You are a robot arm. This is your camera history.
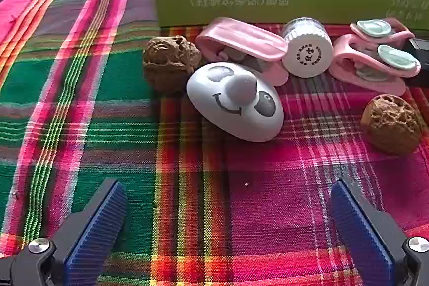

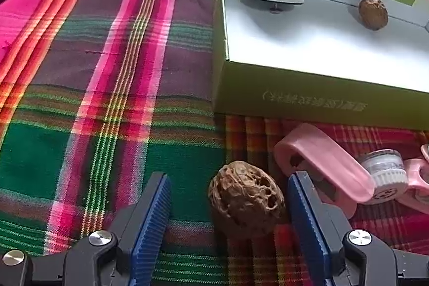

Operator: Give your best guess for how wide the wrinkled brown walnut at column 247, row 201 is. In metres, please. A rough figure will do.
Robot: 0.03 m
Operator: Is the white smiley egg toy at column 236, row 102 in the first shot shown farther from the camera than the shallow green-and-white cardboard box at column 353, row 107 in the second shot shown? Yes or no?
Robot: no
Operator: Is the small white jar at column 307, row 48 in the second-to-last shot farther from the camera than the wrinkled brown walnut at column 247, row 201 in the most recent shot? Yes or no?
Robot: yes
